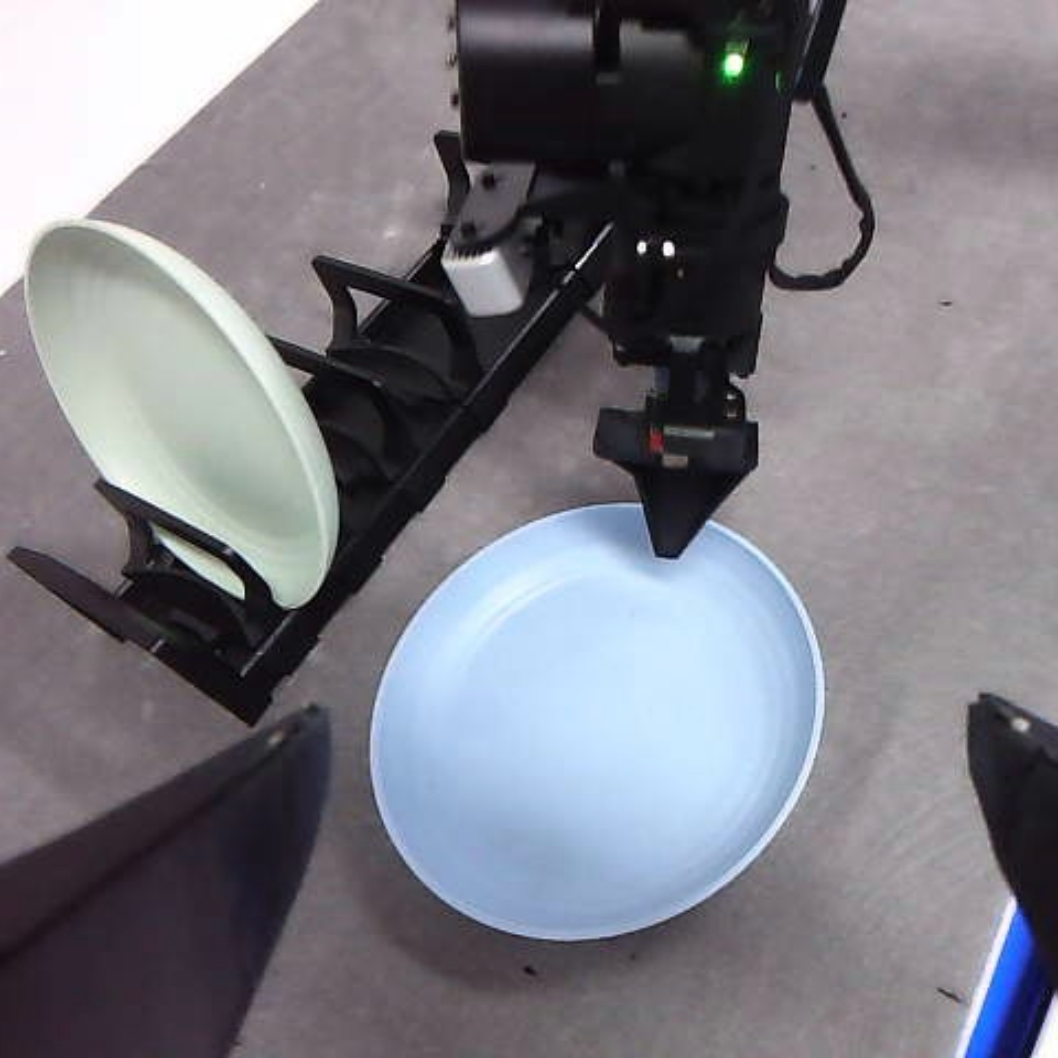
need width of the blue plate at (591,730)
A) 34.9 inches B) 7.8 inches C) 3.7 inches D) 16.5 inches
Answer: B)
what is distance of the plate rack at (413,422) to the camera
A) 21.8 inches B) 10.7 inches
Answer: A)
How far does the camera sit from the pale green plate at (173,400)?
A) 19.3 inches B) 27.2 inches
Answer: A)
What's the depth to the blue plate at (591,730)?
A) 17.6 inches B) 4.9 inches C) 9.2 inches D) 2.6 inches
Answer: A)
